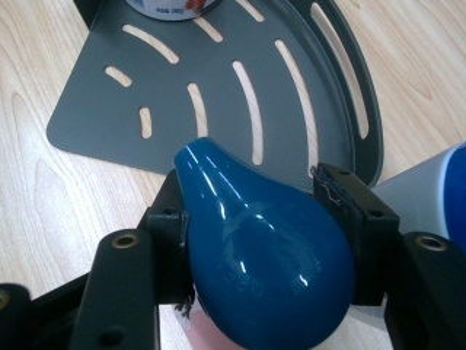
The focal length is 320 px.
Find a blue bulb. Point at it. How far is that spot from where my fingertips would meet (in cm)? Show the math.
Where the fingertips would meet: at (251, 193), depth ≈ 11.2 cm
Blue bulb: at (271, 253), depth ≈ 7.1 cm
Ahead = object depth − fingertip depth = 7.1 − 11.2 = -4.1 cm
Right of the fingertips ≈ 0.1 cm
Down from the fingertips ≈ 1.1 cm
Distance = √(ahead² + right² + down²) = √((-4.1)² + 0.1² + 1.1²) = 4.2 cm
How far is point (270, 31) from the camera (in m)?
0.259
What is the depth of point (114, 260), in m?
0.064
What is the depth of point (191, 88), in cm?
24.2
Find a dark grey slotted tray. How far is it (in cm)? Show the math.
Pixel: (95, 124)
Edges: (63, 94), (373, 94)
Size in the image = 373 − 63 = 310 px
True size ≈ 22.0 cm
Depth = focal length × true size ÷ size in the image = 320 × 22.0 ÷ 310 = 22.7 cm
